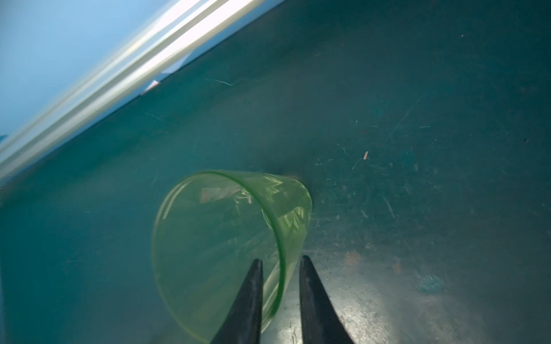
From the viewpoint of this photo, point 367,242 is 20.0 cm away.
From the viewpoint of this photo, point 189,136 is 28.9 cm away.
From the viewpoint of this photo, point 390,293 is 19.1 cm away.
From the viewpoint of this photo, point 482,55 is 17.2 cm away.
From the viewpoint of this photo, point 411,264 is 18.6 cm away.
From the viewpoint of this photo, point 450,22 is 18.1 cm away.
